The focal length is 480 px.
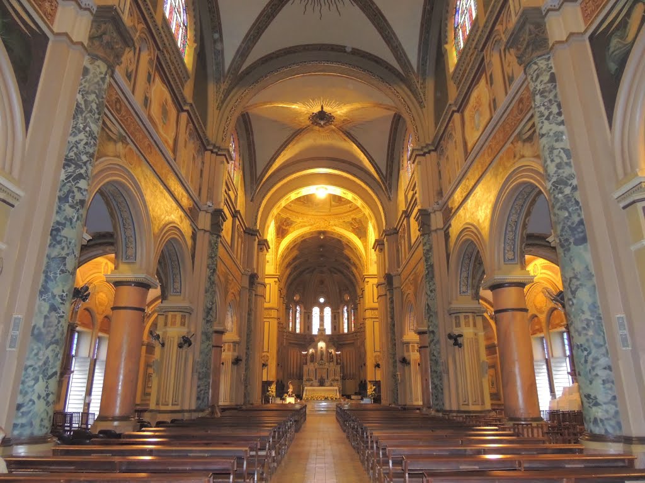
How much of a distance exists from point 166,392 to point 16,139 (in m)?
8.87

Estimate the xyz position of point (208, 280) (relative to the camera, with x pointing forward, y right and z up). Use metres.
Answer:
(14.80, -3.47, -1.20)

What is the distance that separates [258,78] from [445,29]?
645 cm

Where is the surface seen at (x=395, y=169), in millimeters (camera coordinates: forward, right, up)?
(23656, 3550, 3520)

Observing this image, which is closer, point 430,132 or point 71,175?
point 71,175

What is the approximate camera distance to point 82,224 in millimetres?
7113

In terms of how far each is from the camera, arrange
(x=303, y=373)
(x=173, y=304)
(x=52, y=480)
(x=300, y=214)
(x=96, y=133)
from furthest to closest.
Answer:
(x=303, y=373), (x=300, y=214), (x=173, y=304), (x=96, y=133), (x=52, y=480)

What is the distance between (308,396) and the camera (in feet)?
122

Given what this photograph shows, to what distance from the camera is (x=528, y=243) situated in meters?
18.3

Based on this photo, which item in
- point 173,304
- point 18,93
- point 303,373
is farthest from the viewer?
point 303,373

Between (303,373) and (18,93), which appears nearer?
(18,93)

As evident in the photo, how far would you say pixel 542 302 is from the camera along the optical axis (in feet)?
74.0

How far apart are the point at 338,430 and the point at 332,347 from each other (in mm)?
29906

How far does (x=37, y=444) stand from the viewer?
232 inches

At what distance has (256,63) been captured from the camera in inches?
667

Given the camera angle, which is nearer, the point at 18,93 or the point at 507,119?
the point at 18,93

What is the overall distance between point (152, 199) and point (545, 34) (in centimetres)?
856

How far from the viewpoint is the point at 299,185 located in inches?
1088

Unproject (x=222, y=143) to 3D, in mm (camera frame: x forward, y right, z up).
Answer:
(16344, -3387, 3303)

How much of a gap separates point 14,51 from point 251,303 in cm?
1790

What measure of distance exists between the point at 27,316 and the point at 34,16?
413 cm

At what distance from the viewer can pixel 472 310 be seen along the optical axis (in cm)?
1372

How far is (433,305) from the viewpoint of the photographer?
14.6 m
